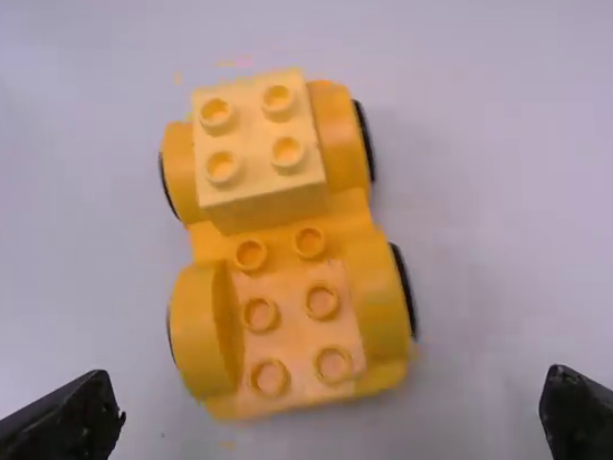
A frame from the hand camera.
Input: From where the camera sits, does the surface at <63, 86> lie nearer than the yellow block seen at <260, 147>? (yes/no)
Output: No.
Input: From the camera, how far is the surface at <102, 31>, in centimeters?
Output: 19.3 centimeters or so.
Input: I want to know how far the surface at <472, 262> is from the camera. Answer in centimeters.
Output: Roughly 12.9 centimeters from the viewpoint.
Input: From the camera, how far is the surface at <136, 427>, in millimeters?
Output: Maybe 127 millimeters.
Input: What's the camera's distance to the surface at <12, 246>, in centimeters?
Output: I'd say 15.7 centimeters.
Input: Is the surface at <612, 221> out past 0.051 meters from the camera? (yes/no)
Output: Yes.
